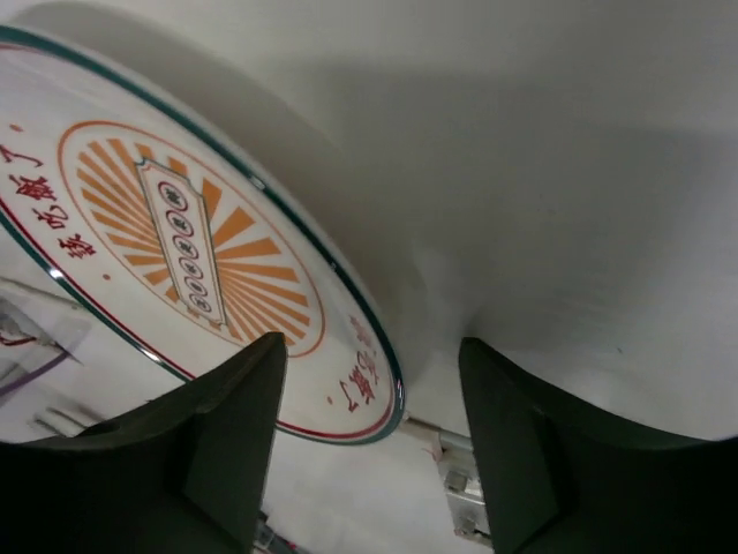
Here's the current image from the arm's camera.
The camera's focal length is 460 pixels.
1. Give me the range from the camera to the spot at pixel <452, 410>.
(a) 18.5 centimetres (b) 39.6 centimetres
(a)
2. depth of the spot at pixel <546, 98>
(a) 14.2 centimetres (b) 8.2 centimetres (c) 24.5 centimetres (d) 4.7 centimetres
(b)
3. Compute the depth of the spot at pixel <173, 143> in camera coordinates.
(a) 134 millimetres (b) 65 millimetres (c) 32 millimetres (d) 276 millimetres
(a)
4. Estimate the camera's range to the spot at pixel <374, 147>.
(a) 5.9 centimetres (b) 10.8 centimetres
(b)
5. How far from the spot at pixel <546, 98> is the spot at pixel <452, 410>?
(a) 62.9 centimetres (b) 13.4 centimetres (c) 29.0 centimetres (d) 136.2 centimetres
(b)
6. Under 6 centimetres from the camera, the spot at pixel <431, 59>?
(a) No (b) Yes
(a)
